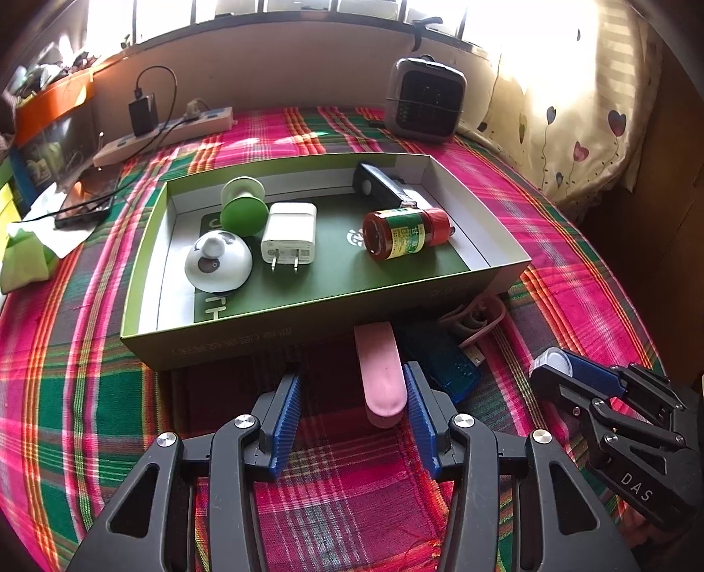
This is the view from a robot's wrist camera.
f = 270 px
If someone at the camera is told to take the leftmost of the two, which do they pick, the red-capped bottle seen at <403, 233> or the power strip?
the power strip

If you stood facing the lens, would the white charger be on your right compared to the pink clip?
yes

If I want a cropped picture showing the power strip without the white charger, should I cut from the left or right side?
right

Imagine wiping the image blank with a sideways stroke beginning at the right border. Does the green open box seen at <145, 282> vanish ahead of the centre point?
no

